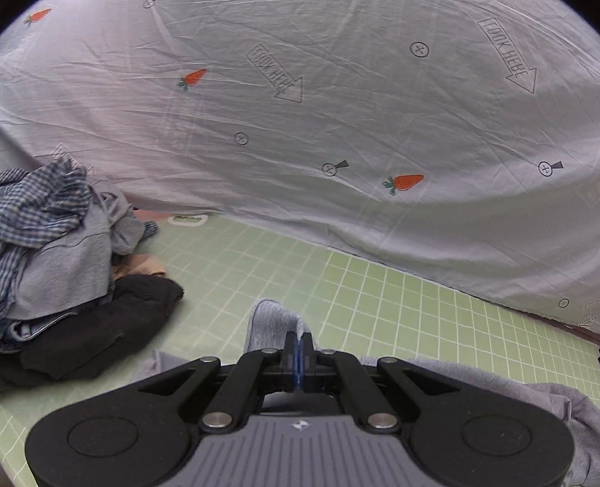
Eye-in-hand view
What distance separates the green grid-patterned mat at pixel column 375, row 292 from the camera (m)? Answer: 0.517 metres
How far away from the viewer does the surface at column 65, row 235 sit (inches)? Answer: 11.4 inches
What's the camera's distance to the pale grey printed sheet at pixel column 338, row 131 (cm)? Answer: 47.3 centimetres
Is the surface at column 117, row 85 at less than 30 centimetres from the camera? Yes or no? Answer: no
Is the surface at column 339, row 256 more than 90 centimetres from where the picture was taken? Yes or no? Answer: no
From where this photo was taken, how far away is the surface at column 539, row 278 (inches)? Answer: 17.3 inches
